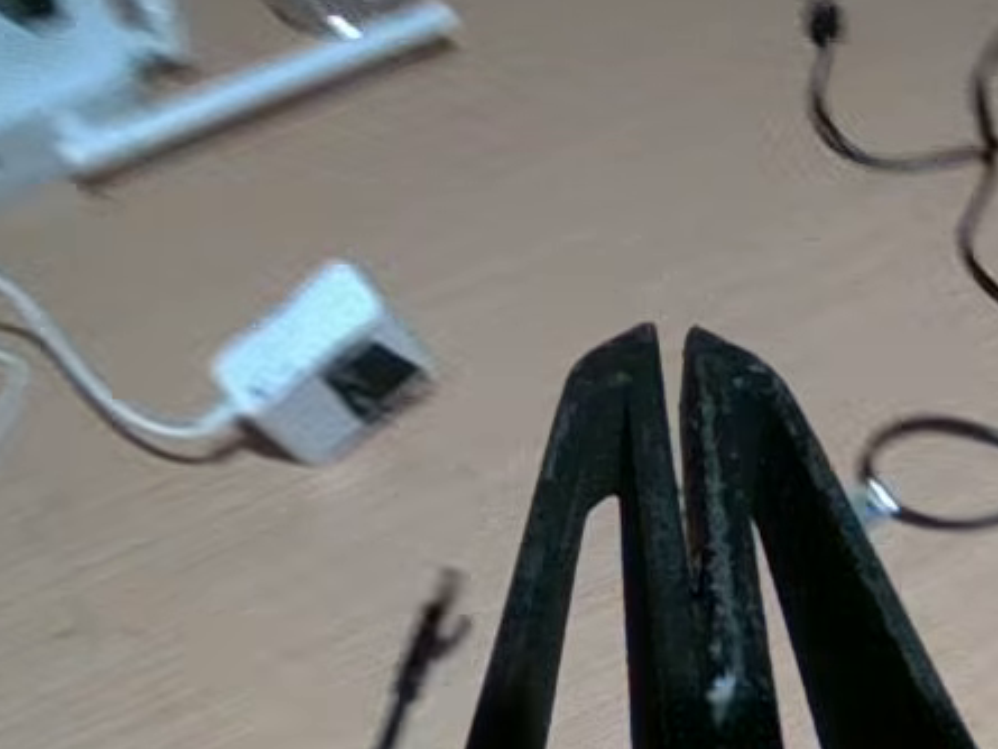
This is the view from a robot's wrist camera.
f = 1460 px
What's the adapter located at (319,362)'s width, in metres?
Around 0.063 metres
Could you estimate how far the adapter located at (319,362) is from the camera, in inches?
Around 19.0 inches
